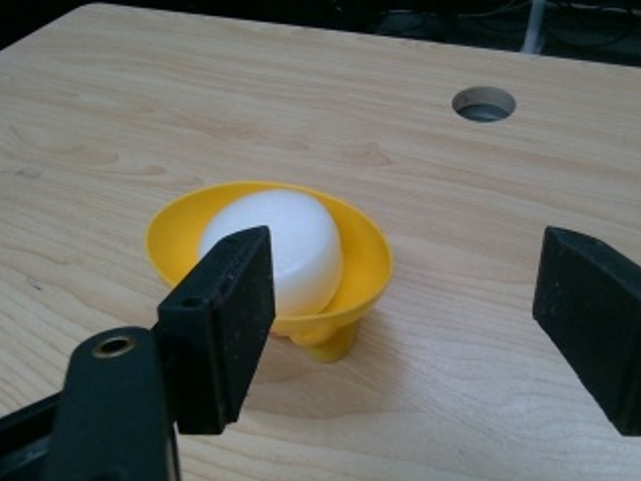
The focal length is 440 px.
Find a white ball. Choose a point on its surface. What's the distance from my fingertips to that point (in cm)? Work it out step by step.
Where the fingertips would meet: at (403, 266), depth ≈ 11.2 cm
White ball: at (288, 210), depth ≈ 20.4 cm
Forward = object depth - fingertip depth = 20.4 - 11.2 = 9.2 cm
Right of the fingertips ≈ -4.6 cm
Down from the fingertips ≈ -2.1 cm
Total distance = √(forward² + right² + down²) = √(9.2² + (-4.6)² + (-2.1)²) = 10.5 cm
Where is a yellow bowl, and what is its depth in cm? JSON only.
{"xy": [320, 333], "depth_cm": 18.8}
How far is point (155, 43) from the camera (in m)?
0.48
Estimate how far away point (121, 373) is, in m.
0.06
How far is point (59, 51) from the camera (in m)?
0.49
